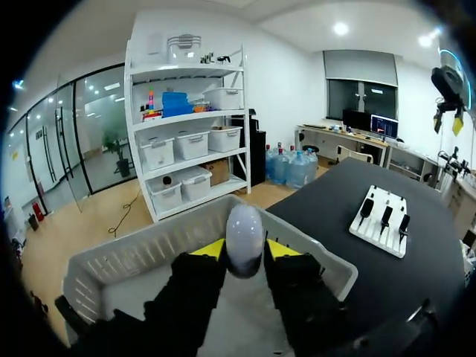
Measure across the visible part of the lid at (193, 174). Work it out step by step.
Real size ≈ 31.0 cm
Edges: (178, 179), (208, 171)
Apparent size = √((208 - 178)² + (179 - 171)²) = 31 px
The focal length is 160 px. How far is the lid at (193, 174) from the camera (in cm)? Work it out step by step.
Depth = focal length · real size / apparent size = 160 · 31.0 / 31 = 160.0 cm
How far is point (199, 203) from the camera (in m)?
1.519
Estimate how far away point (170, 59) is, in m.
0.942
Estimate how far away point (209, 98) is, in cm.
142.0
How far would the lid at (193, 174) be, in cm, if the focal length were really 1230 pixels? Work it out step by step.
Depth = focal length · real size / apparent size = 1230 · 31.0 / 31 = 1230.0 cm
